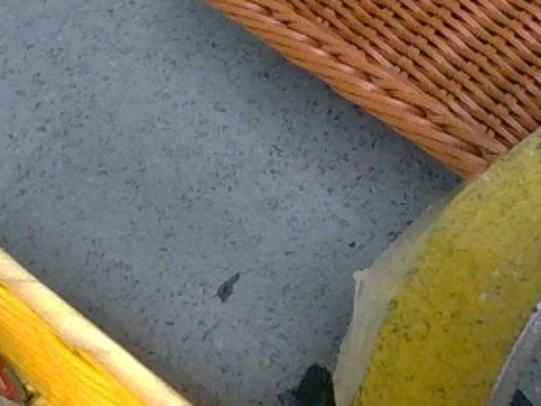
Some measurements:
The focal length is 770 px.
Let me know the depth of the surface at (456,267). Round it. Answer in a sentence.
The surface at (456,267) sits about 3 inches away.
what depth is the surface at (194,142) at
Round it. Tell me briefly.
Estimated at 13 inches.
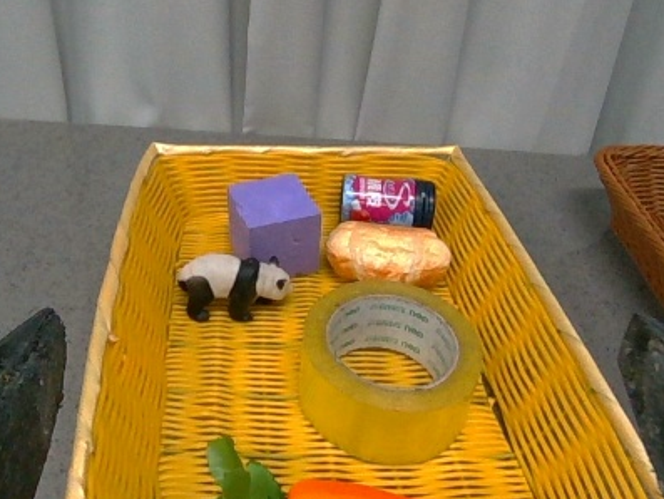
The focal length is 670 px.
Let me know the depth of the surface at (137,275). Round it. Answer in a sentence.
The surface at (137,275) sits about 18 inches away.
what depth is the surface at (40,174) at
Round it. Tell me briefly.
Estimated at 25 inches.
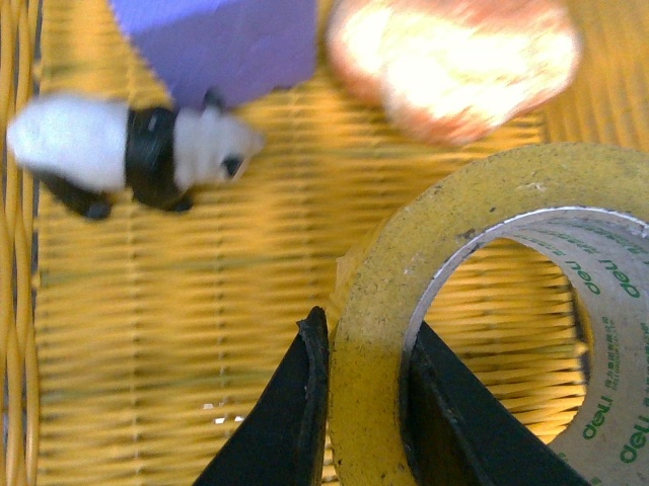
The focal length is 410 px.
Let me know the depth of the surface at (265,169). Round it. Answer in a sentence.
The surface at (265,169) sits about 7 inches away.
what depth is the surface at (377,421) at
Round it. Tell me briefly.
Estimated at 3 inches.
